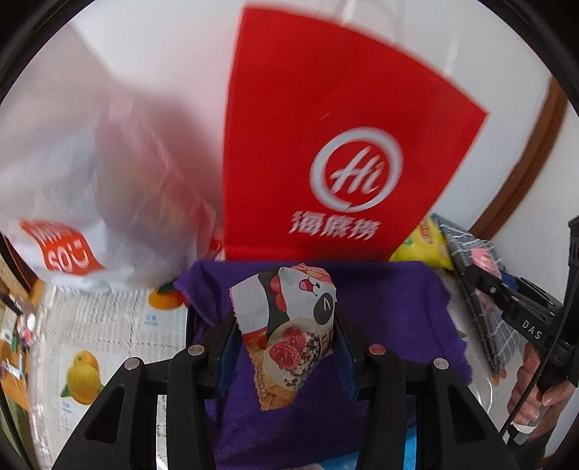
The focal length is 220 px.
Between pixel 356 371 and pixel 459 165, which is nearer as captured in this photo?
pixel 356 371

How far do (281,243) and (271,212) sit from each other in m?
0.04

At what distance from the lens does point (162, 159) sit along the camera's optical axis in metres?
0.17

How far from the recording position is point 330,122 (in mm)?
138

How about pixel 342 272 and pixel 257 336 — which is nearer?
pixel 257 336

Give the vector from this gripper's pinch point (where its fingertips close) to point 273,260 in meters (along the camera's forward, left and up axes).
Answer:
(0.118, 0.013, 0.025)

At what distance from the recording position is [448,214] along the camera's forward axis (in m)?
0.42

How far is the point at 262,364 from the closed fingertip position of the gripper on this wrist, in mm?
50

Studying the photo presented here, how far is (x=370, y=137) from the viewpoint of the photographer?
14.9cm

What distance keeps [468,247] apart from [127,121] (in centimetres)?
62.9

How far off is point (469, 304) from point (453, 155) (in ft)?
1.00

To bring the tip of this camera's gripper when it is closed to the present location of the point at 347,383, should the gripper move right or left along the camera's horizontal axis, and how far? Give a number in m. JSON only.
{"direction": "right", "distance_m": 0.023}

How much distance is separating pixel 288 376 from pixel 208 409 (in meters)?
0.12

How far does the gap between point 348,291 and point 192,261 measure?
19.3 cm

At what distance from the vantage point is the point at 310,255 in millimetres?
254

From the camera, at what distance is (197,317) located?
0.20 m

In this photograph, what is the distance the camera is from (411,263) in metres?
0.29

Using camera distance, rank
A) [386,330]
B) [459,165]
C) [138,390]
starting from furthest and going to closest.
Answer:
[386,330]
[459,165]
[138,390]

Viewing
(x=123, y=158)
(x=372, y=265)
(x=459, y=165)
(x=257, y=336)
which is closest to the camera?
(x=257, y=336)

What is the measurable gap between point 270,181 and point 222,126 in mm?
111

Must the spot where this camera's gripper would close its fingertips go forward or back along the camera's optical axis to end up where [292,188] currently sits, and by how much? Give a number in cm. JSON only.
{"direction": "forward", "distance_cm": 5.2}

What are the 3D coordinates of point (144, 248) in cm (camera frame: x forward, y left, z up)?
(16.6, 12.3, 0.2)

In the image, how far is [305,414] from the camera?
0.17 meters

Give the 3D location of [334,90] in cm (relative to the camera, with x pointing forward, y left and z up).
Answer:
(11.8, -3.3, 10.9)

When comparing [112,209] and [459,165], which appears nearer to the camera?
[112,209]

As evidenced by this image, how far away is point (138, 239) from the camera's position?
6.10 inches

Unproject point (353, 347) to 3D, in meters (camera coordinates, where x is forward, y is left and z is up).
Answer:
(0.076, -0.025, -0.036)
